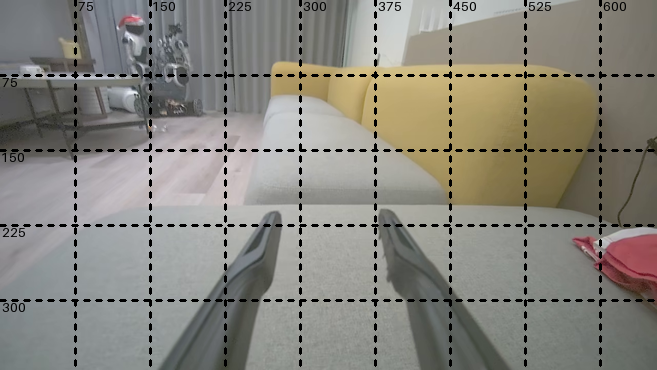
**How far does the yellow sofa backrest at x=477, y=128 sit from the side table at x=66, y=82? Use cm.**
204.2

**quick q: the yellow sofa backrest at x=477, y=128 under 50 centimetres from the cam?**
No.

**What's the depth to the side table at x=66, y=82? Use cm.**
133.0

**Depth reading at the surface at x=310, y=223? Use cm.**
39.9

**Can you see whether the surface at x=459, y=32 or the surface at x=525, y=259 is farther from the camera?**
surface at x=459, y=32

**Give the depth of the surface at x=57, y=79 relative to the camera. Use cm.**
129.3

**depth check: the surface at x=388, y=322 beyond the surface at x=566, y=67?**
No.

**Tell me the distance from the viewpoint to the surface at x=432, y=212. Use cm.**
48.0

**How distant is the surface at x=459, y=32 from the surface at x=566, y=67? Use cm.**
64.0

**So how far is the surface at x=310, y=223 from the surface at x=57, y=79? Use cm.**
184.7

